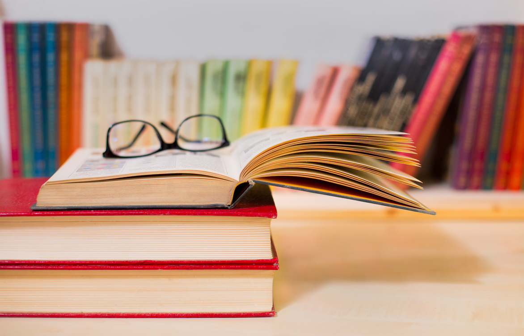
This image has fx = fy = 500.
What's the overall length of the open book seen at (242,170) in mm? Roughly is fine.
roughly 382 millimeters
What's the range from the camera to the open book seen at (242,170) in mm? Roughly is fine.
roughly 503 millimeters
